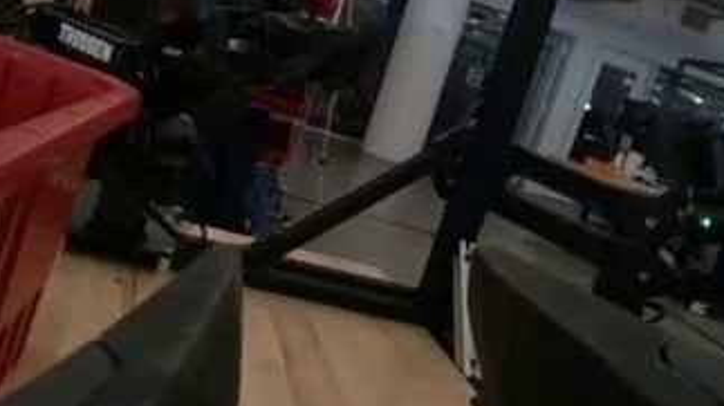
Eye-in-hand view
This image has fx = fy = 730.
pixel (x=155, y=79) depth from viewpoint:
27.3 inches
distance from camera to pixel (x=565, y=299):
3.5 inches
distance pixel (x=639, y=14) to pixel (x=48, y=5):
229.5 inches
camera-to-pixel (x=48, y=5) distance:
30.9 inches
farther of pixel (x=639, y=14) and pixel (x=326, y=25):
Pixel (x=639, y=14)
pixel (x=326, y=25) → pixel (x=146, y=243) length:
12.1 inches
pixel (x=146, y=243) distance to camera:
29.3 inches
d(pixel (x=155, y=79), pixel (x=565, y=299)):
26.0 inches
